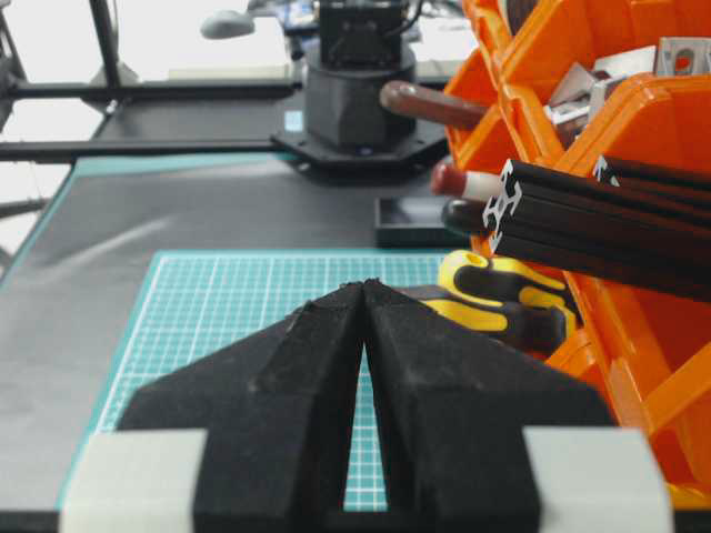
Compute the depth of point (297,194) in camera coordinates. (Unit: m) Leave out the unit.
0.616
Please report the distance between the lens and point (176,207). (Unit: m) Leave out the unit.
0.612
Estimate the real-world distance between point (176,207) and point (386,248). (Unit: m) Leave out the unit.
0.190
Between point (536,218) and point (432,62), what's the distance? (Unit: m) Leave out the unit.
0.716
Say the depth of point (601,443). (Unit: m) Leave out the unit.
0.069
